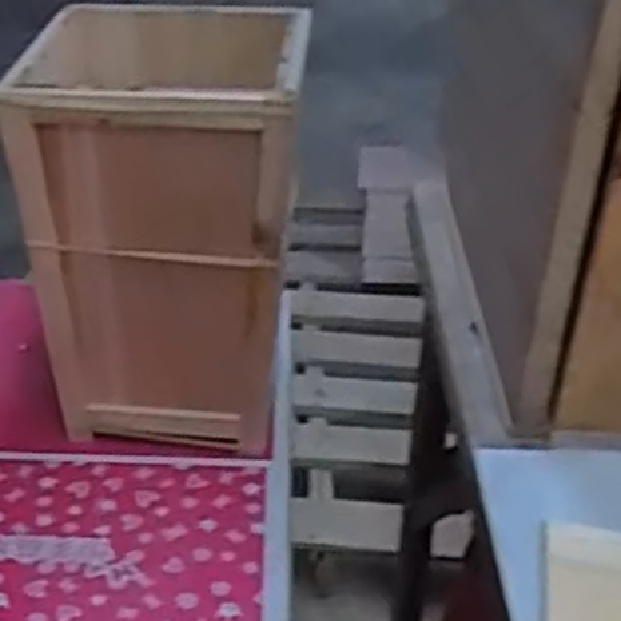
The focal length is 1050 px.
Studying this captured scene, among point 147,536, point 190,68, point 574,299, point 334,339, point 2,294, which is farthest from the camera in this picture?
point 334,339

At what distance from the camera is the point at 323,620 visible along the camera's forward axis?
4.632ft

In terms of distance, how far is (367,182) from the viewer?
184.7 cm

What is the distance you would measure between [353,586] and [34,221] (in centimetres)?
76.8

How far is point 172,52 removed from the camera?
102.4 cm

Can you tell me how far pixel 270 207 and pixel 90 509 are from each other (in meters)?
0.334

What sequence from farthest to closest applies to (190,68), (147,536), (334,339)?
(334,339) > (190,68) > (147,536)

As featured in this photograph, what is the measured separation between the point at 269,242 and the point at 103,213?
0.143m

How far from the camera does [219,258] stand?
0.893 meters

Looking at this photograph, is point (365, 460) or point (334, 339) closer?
point (365, 460)

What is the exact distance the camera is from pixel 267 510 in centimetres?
96.0

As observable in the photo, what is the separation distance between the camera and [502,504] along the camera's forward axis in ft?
1.946

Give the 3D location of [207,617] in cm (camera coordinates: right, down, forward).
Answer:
(-8.6, 25.7, 86.5)

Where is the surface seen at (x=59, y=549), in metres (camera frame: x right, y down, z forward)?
(-0.225, 0.215, 0.917)

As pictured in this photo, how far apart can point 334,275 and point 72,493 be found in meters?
1.022

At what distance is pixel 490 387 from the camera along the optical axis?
686 millimetres

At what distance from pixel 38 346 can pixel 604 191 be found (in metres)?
0.724

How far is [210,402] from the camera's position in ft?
3.272

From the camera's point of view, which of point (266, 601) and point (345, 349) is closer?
point (266, 601)

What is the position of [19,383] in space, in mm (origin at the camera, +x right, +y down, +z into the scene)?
(-315, 79, 1106)

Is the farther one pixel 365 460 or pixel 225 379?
pixel 365 460

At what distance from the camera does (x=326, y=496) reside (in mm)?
1475

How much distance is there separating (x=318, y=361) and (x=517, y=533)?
1175 mm
